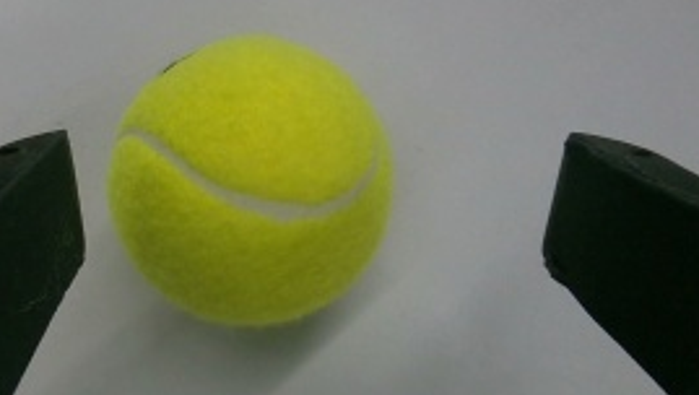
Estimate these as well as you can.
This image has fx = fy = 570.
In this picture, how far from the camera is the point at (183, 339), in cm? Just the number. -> 14.6
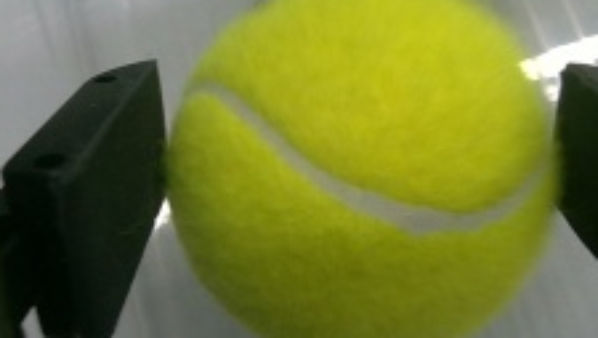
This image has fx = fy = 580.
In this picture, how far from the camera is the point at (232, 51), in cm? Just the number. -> 9.4
